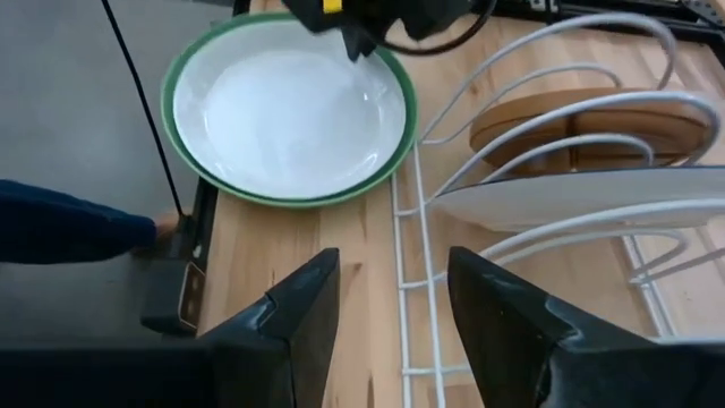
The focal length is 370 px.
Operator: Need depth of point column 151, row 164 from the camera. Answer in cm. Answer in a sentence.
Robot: From the lens, point column 151, row 164 is about 114.9 cm away.
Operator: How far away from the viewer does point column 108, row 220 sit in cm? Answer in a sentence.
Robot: From the viewpoint of this photo, point column 108, row 220 is 89.5 cm away.
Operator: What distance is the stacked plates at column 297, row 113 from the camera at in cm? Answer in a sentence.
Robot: The stacked plates at column 297, row 113 has a depth from the camera of 39.6 cm.
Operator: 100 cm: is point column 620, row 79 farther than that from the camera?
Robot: no
